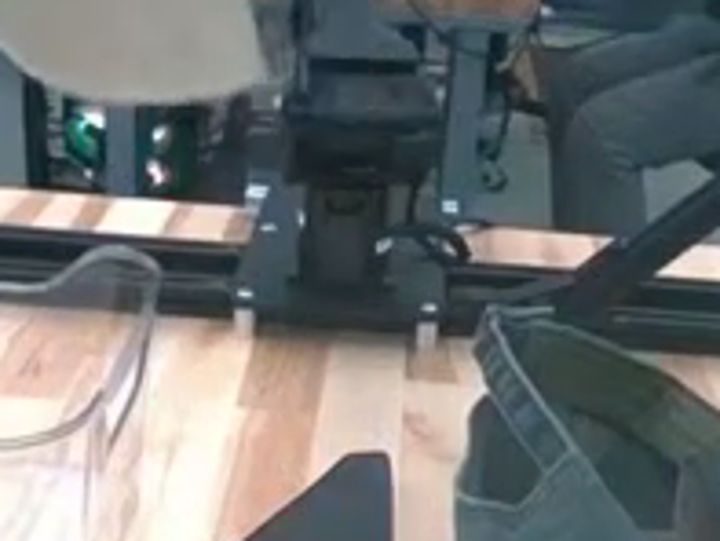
Straight-line distance, pixel column 341, row 360 to pixel column 659, row 31?
(A) 43.1in
(B) 15.0in
(C) 25.5in
(D) 73.1in
Answer: (D) 73.1in
How far does pixel column 184, row 341 sit from pixel column 718, row 63?
(A) 44.7in
(B) 70.1in
Answer: (B) 70.1in
Based on this photo, what's the distance between pixel column 630, row 487 and pixel column 696, row 93?
(A) 134.9in
(B) 72.7in
(C) 39.2in
(D) 250.3in
Answer: (B) 72.7in
When you look at this picture and think about how far things are from the camera, which would you say is nearer, pixel column 696, row 93 or pixel column 191, row 330?
(A) pixel column 191, row 330
(B) pixel column 696, row 93
Answer: (A) pixel column 191, row 330
How far away from the viewer does pixel column 184, row 341 sit?
(A) 52.8in
(B) 199.0in
(C) 102.5in
(D) 27.2in
Answer: (D) 27.2in
Camera-to-pixel column 341, row 360 range?
(A) 86.1in
(B) 15.0in
(C) 26.8in
(D) 48.0in
Answer: (C) 26.8in
What is the depth value of pixel column 659, row 31?
(A) 33.7in
(B) 92.6in
(C) 55.9in
Answer: (B) 92.6in
depth of pixel column 630, row 487
(A) 43.7in
(B) 4.5in
(C) 20.5in
(D) 9.6in
Answer: (C) 20.5in
